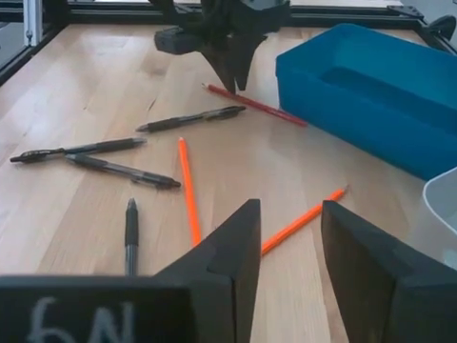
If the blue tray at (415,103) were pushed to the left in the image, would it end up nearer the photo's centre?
yes
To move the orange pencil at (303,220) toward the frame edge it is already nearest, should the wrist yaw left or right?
left
